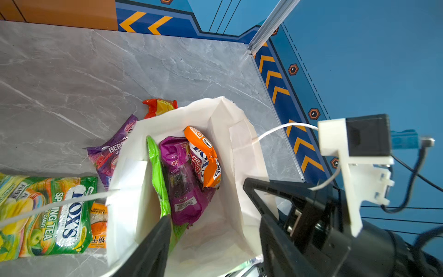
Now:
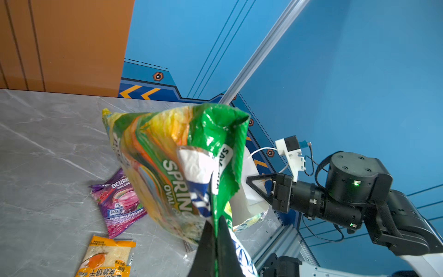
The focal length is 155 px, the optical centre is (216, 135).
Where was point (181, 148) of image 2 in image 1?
moved
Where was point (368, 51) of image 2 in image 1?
out of view
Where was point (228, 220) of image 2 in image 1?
moved
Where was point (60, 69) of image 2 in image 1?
out of view
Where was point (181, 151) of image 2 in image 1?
moved
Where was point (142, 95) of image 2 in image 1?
[150, 28]
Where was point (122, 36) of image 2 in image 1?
out of view
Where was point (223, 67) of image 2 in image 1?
out of view
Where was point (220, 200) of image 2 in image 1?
moved
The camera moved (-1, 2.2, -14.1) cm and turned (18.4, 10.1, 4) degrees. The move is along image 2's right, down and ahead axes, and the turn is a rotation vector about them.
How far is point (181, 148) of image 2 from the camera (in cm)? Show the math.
In image 1: it moved, so can't triangulate
Depth ≈ 7.8 cm
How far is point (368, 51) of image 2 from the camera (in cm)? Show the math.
In image 1: out of view, so can't triangulate
Depth ≈ 53.8 cm
